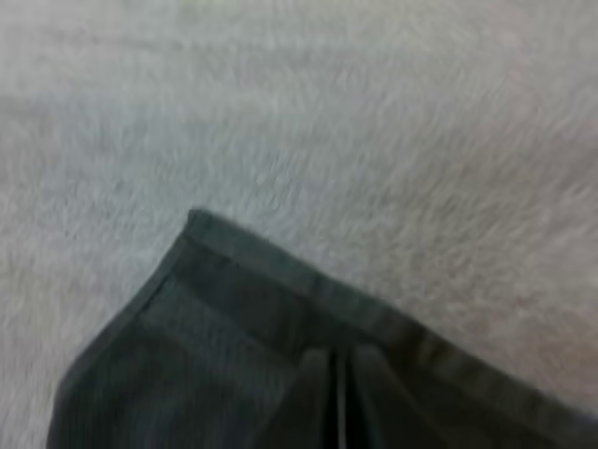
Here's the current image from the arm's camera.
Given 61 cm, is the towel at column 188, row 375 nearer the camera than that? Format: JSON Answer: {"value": true}
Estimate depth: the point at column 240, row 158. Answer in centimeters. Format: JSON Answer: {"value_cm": 30.7}
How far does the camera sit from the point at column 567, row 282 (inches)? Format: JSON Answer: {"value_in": 10.0}
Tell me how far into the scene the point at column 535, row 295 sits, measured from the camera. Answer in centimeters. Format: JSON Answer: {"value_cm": 25.4}
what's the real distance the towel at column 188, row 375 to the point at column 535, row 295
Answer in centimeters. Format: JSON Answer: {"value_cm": 17.4}
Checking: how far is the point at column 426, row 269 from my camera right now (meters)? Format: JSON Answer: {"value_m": 0.267}
